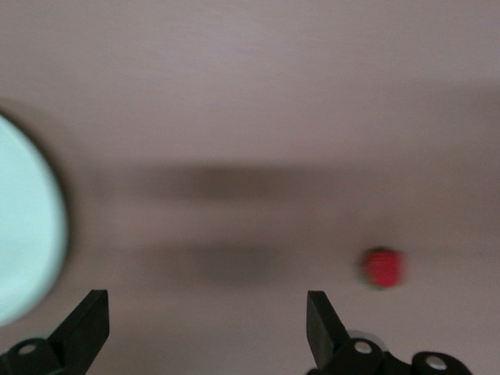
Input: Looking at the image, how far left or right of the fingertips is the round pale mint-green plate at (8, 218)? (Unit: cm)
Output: From here, 17 centimeters left.
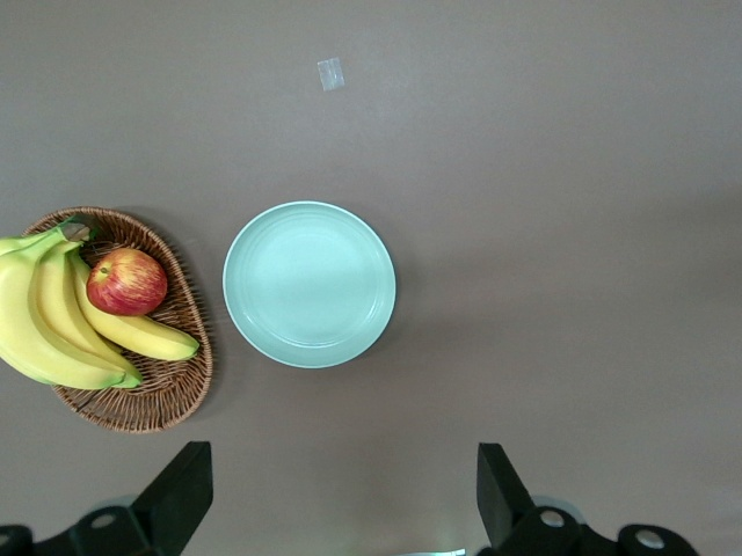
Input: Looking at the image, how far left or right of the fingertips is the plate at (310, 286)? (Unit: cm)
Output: From here, 7 centimeters left.
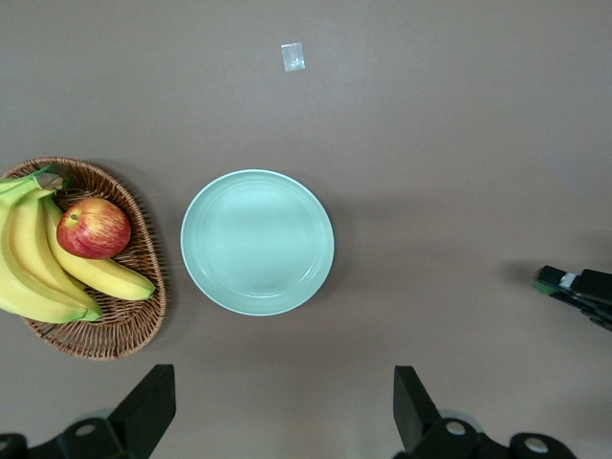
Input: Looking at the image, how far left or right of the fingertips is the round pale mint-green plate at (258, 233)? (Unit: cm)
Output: From here, 6 centimeters left.
